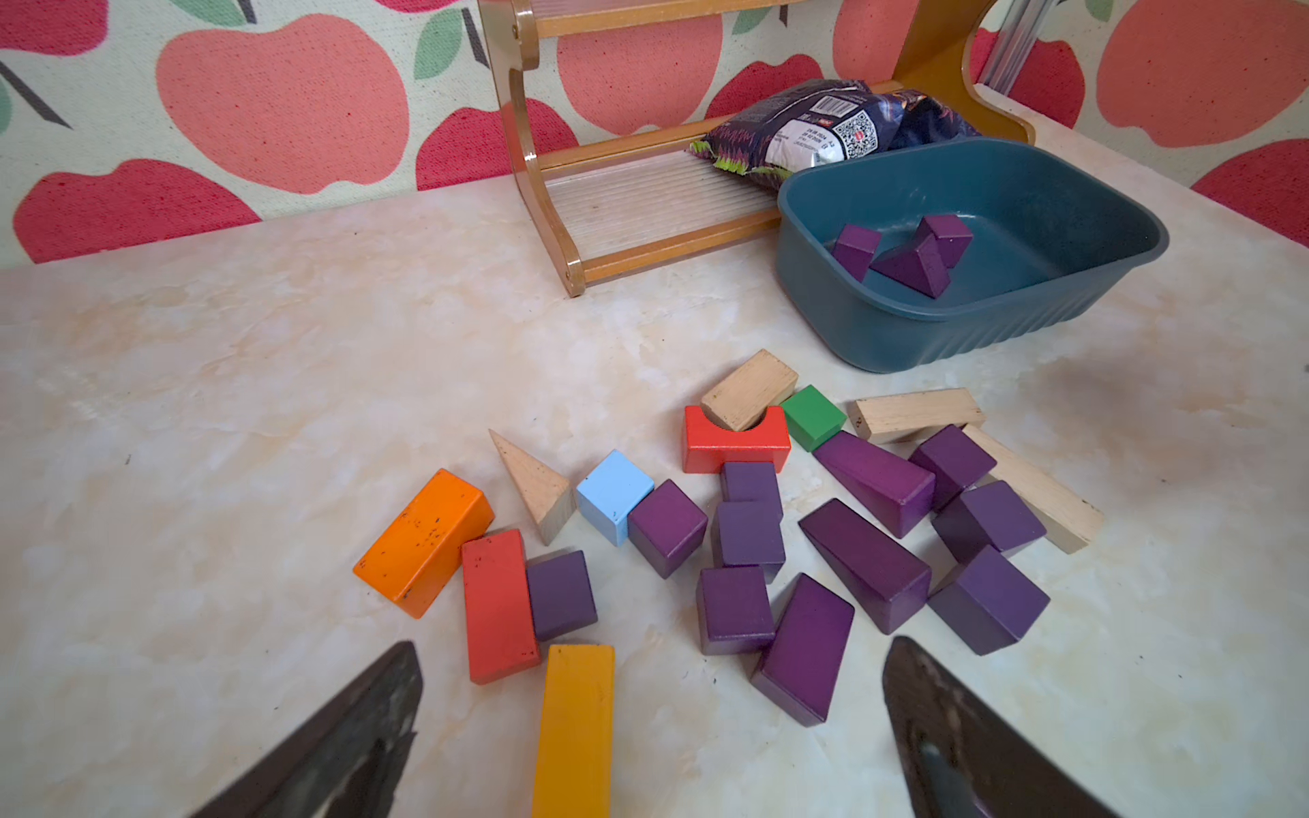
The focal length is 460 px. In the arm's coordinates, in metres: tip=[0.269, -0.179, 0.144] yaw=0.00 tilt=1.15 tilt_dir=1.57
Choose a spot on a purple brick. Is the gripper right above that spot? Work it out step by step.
Purple brick: at (804, 647)
Where the gripper would land: (643, 729)
Offset right in the picture: about 0.070 m
Offset up in the picture: about 0.027 m
Picture right, in the arm's axes = (cos(yaw), sin(yaw)) = (cos(0.00), sin(0.00)) = (1.000, 0.000)
Picture up, in the arm's axes = (-sin(yaw), cos(yaw)) = (0.000, 1.000)
Move = offset right * picture right + offset up * picture up = 0.070 * (1.000, 0.000) + 0.027 * (0.000, 1.000) = (0.070, 0.027) m
Target = tip + move = (0.269, -0.179) + (0.070, 0.027) = (0.339, -0.152) m
Distance to move = sqrt(0.070^2 + 0.027^2) = 0.075 m
Lined up (within 0.02 m)? 0.075 >= 0.02, so no
